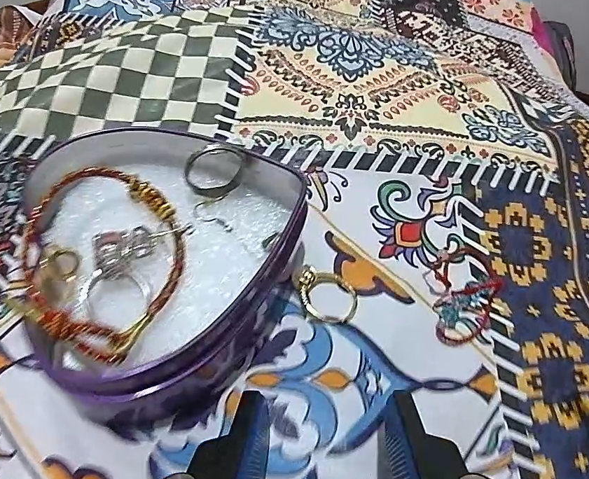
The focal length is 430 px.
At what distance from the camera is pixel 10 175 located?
0.172 metres

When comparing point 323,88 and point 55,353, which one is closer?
point 55,353

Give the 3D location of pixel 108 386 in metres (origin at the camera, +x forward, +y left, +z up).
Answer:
(0.097, 0.048, -0.035)

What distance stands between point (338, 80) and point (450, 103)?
0.061 meters

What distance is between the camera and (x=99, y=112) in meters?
0.194

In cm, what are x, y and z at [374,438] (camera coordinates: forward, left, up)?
(12.0, -2.4, -6.1)

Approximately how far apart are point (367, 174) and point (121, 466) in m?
0.155

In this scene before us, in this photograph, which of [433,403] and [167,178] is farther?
[167,178]

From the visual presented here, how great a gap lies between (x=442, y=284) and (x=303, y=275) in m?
0.057

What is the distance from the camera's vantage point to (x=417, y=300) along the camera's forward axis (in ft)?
0.520

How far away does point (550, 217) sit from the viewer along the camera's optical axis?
19.3 cm

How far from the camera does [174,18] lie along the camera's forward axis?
0.800 feet

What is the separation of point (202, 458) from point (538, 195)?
0.641ft

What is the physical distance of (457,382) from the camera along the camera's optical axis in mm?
138

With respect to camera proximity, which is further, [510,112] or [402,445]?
[510,112]

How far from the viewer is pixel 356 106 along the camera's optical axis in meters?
0.205

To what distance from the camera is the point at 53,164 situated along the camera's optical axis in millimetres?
140

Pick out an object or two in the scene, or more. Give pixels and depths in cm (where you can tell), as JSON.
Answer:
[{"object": "patchwork bedspread", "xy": [397, 76], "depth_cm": 22.3}, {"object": "larger silver ring", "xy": [215, 169]}, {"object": "purple tin", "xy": [160, 279], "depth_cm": 12.6}, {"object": "gold ring", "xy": [327, 296]}, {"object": "thin red thread bracelet", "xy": [463, 300]}]
